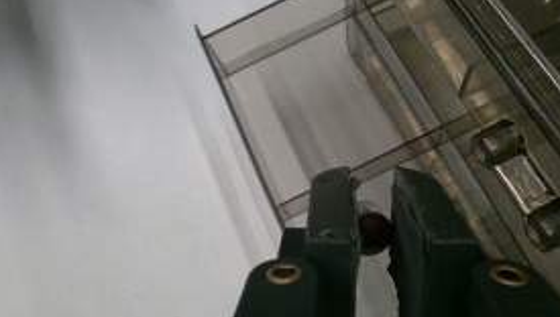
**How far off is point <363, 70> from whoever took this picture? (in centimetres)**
23 centimetres.

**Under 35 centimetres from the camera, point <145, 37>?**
Yes.

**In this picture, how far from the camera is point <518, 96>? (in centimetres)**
11 centimetres.

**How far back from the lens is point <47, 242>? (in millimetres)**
228 millimetres.

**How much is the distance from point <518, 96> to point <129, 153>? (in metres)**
0.19 metres.

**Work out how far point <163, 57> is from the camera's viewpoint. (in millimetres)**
259 millimetres.

